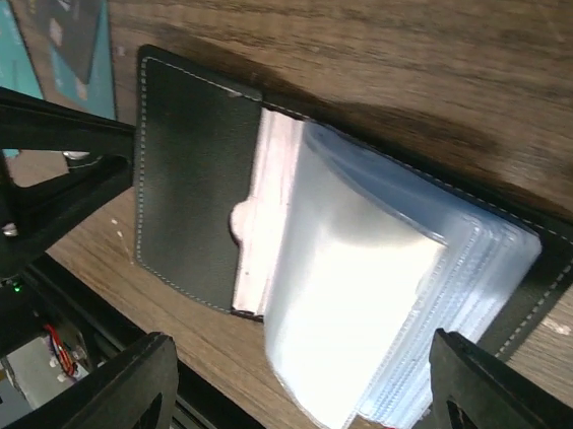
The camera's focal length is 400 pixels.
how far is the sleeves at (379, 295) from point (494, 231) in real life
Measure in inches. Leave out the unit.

1.3

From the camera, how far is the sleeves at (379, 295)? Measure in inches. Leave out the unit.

4.3

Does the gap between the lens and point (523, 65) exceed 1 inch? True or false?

true

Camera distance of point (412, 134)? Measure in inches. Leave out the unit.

4.3

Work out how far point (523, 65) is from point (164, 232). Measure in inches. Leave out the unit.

5.8

